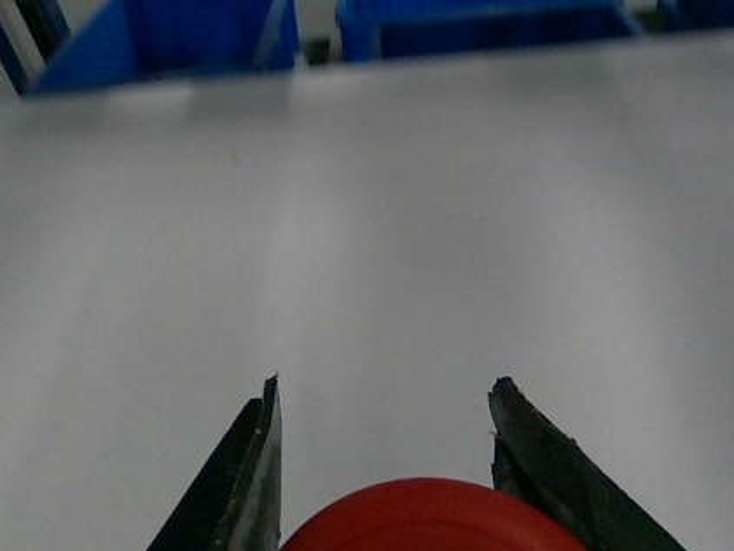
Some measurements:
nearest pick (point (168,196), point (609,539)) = point (609,539)
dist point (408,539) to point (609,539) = 1.9 centimetres
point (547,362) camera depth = 25.2 centimetres
